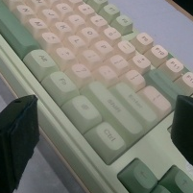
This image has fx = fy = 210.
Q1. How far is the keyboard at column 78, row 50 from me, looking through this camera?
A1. About 0.167 m.

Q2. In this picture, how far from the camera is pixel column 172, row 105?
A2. 0.165 m.

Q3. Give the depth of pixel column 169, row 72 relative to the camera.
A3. 0.187 m, roughly.

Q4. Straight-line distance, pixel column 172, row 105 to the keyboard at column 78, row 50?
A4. I'd say 0.086 m.

